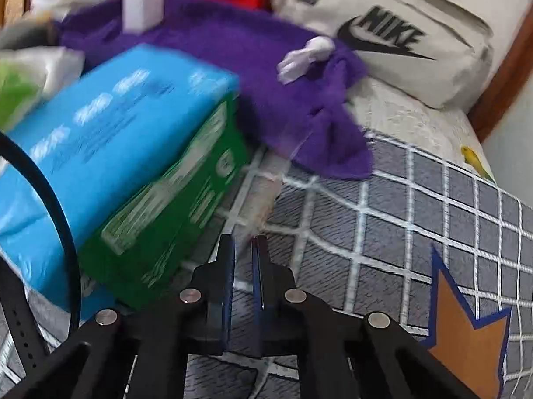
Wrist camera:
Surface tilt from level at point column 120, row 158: 8 degrees
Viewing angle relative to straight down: 37 degrees
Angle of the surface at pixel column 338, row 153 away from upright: 35 degrees
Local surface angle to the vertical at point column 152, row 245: 22 degrees
